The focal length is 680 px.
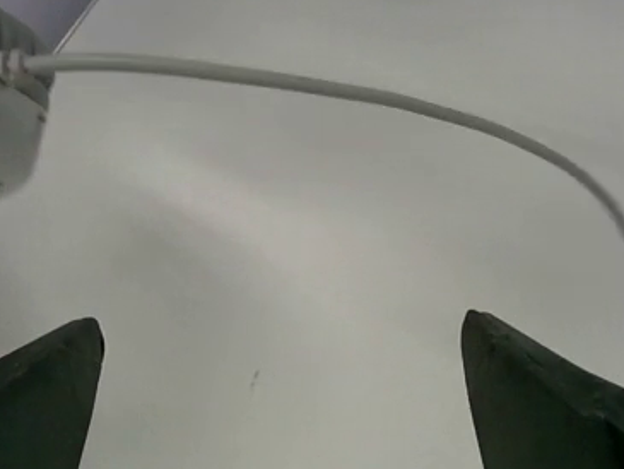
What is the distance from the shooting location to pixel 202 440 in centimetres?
42.5

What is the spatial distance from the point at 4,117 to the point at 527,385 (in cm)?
13.6

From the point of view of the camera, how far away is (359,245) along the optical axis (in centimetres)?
43.5

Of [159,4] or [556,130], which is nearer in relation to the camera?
[556,130]

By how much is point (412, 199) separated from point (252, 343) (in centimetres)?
13.9

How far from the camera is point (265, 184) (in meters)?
0.494

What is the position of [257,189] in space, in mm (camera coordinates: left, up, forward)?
(40, 33, 495)

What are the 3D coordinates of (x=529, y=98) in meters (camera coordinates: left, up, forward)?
(-0.136, 0.085, 0.426)

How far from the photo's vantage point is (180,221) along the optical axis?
1.695 feet

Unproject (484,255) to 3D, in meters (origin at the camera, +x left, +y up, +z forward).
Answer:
(-0.100, -0.013, 0.394)

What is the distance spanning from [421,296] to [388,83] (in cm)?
16.7

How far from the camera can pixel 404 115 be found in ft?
1.524

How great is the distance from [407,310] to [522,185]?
0.101 meters

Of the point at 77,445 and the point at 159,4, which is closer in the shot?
the point at 77,445

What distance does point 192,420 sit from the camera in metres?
0.434

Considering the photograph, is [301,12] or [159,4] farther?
[159,4]

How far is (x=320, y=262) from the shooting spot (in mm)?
443

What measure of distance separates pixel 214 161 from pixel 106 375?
17.9cm

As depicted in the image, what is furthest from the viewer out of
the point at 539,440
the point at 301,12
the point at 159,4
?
the point at 159,4

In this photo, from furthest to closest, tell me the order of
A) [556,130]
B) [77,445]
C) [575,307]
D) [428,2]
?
[428,2], [556,130], [575,307], [77,445]

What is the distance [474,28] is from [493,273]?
0.185m

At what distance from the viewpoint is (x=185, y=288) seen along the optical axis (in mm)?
486

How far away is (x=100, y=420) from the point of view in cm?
46.9
